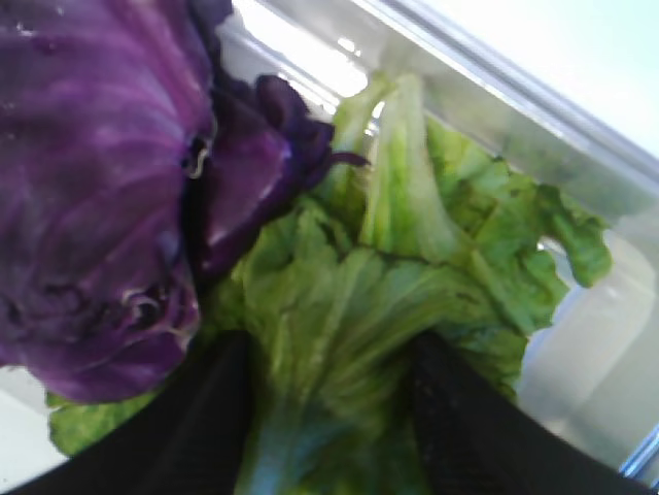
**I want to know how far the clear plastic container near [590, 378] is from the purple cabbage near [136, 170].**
About 4.9 inches apart.

